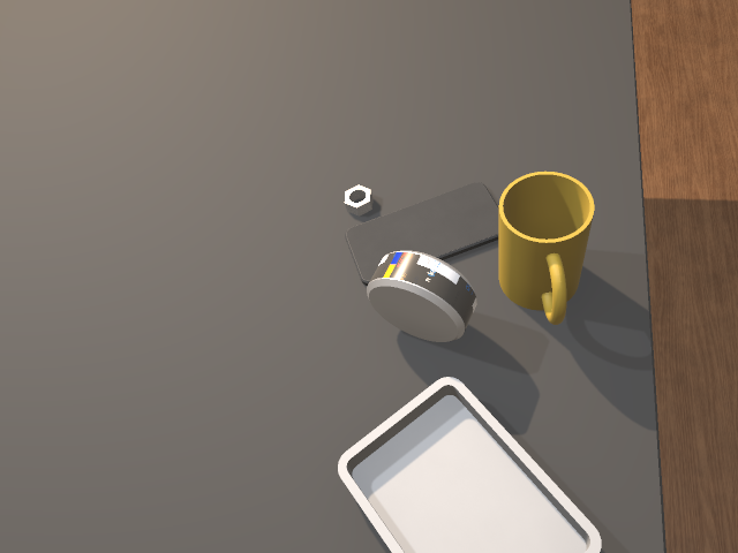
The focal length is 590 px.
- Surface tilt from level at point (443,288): 35°
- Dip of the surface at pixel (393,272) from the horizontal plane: 21°
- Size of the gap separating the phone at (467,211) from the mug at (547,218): 17mm
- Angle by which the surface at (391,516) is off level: 0°
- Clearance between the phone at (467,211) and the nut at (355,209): 15mm
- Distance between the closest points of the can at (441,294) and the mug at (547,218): 35mm
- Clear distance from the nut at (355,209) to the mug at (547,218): 142mm
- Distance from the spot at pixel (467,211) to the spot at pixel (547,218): 86mm
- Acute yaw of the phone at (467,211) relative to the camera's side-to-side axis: 18°
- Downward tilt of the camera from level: 55°
